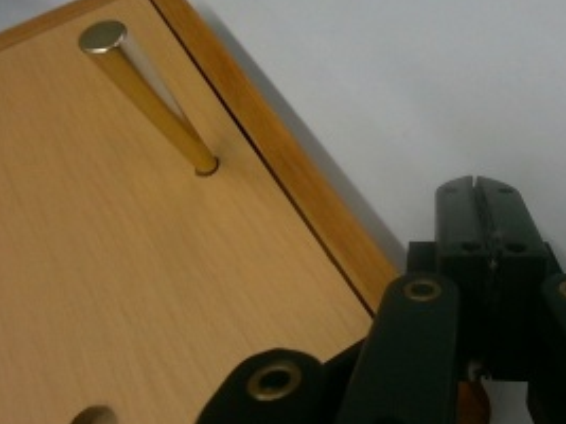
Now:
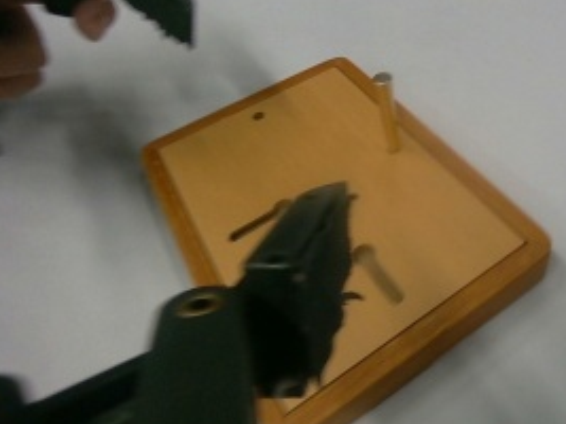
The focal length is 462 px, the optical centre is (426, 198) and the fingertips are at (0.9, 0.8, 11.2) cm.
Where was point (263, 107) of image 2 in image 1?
out of view
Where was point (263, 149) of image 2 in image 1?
out of view
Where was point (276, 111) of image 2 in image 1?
[12, 77]
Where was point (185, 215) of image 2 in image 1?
out of view
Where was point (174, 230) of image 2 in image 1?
out of view
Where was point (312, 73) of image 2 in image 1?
[98, 1]
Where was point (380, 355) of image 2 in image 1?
out of view
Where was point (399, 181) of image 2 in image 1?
[203, 239]
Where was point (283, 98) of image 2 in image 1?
[31, 51]
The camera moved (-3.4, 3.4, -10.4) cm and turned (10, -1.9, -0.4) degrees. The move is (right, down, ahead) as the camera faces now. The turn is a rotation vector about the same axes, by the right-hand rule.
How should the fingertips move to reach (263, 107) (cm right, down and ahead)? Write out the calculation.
In image 1: out of view, so can't triangulate
Depth by eye ~ 24.3 cm
Right of the camera = (x - centre x) * depth / focal length = (263 - 426) * 24.3 / 462 = -8.6 cm
Down from the camera = (y - centre y) * depth / focal length = (107 - 198) * 24.3 / 462 = -4.8 cm
Offset = (right, down, depth) - fingertips = (-8.6, -4.8, 24.3) - (0.9, 0.8, 11.2) = (-9.5, -5.6, 13.1) cm
Is that point where the fingertips would close? no
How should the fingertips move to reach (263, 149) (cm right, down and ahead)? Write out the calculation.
In image 1: out of view, so can't triangulate
Depth by eye ~ 22.2 cm
Right of the camera = (x - centre x) * depth / focal length = (263 - 426) * 22.2 / 462 = -7.8 cm
Down from the camera = (y - centre y) * depth / focal length = (149 - 198) * 22.2 / 462 = -2.4 cm
Offset = (right, down, depth) - fingertips = (-7.8, -2.4, 22.2) - (0.9, 0.8, 11.2) = (-8.7, -3.2, 11.0) cm
Is that point where the fingertips would close? no
